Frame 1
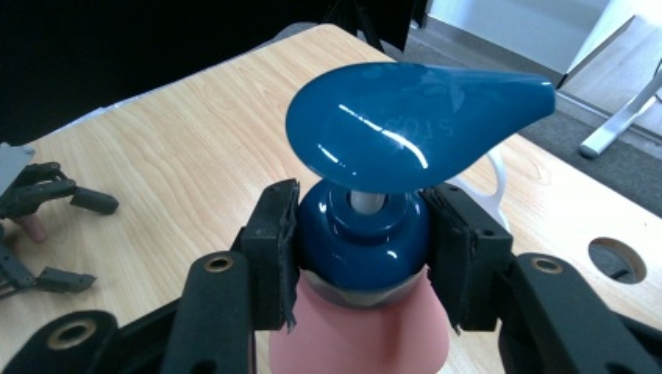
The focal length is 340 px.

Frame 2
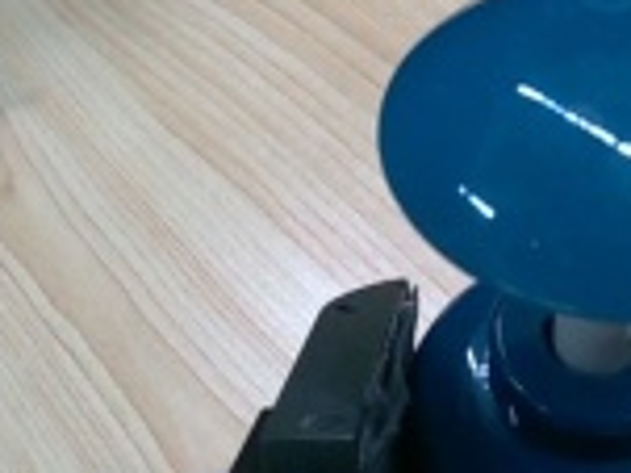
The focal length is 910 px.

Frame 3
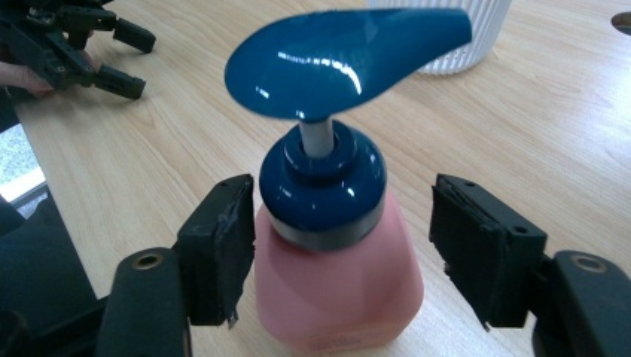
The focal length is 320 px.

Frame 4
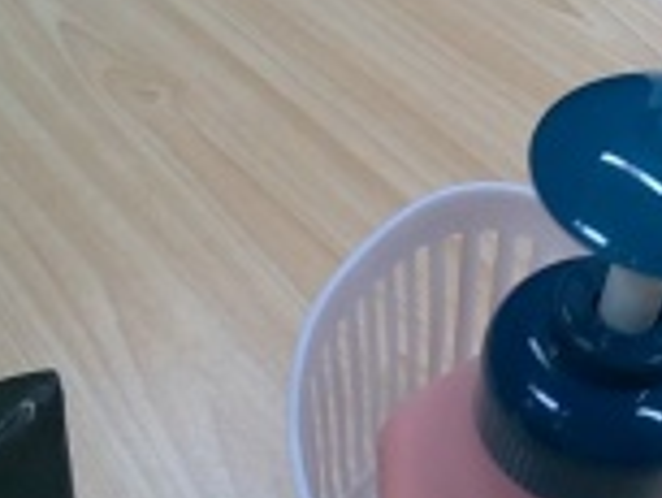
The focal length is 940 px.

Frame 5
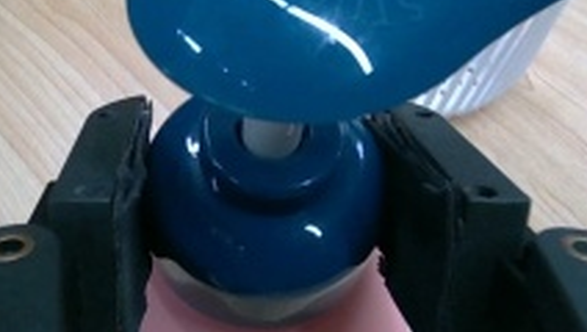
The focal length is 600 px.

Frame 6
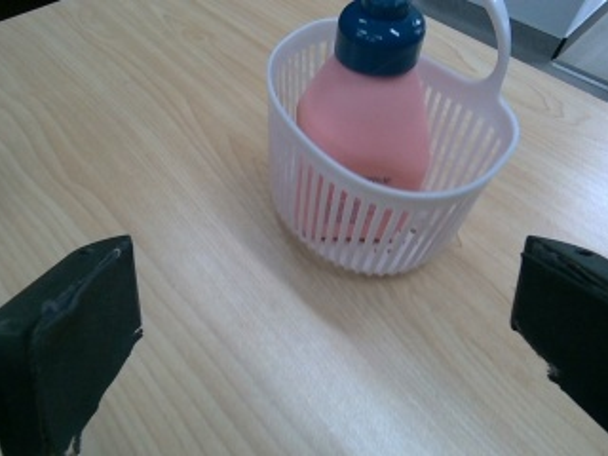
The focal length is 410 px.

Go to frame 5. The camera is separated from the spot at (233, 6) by 0.060 meters.
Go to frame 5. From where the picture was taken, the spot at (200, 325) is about 0.091 meters away.
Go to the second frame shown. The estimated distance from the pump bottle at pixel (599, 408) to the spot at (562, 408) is 0.003 meters.
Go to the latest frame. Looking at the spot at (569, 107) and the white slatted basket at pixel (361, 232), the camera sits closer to the white slatted basket at pixel (361, 232).
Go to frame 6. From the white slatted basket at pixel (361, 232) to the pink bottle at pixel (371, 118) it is 0.056 meters.
